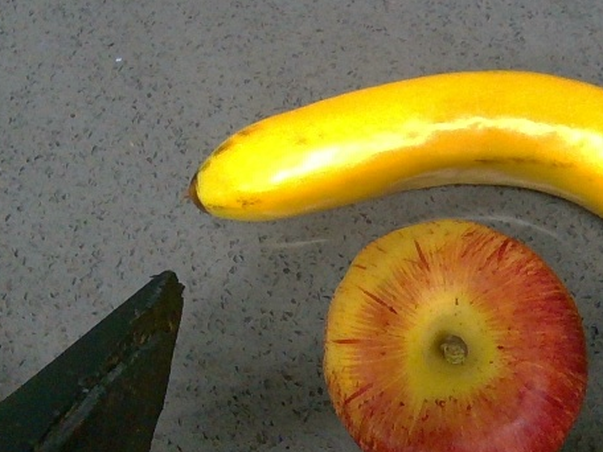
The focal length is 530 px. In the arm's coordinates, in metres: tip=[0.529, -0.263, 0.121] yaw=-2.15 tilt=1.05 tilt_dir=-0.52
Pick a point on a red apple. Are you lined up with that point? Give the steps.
Red apple: pixel (456, 348)
Going straight down, the gripper lands at: (392, 316)
Error right in the image ≈ 0.014 m
Error up in the image ≈ -0.007 m
Image right, in the arm's axes = (cos(yaw), sin(yaw)) = (cos(-2.15), sin(-2.15)) = (-0.547, -0.837)
Image up, in the arm's axes = (-sin(yaw), cos(yaw)) = (0.837, -0.547)
Move = error right × image right + error up × image up = 0.014 × (-0.547, -0.837) + (-0.007) × (0.837, -0.547) = (-0.014, -0.008) m
Goal = tip + move = (0.529, -0.263) + (-0.014, -0.008) = (0.515, -0.271) m
Distance to move = √((-0.014)² + (-0.008)²) = 0.016 m
Lined up (within 0.02 m)? 0.016 < 0.02, so yes
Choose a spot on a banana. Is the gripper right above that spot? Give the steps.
Banana: pixel (478, 142)
Going straight down, the gripper lands at: (392, 316)
Error right in the image ≈ 0.030 m
Error up in the image ≈ 0.062 m
Image right, in the arm's axes = (cos(yaw), sin(yaw)) = (cos(-2.15), sin(-2.15)) = (-0.547, -0.837)
Image up, in the arm's axes = (-sin(yaw), cos(yaw)) = (0.837, -0.547)
Move = error right × image right + error up × image up = 0.030 × (-0.547, -0.837) + 0.062 × (0.837, -0.547) = (0.035, -0.059) m
Goal = tip + move = (0.529, -0.263) + (0.035, -0.059) = (0.564, -0.322) m
Distance to move = √(0.035² + (-0.059)²) = 0.069 m
Lined up (within 0.02 m)? 0.069 ≥ 0.02, so no
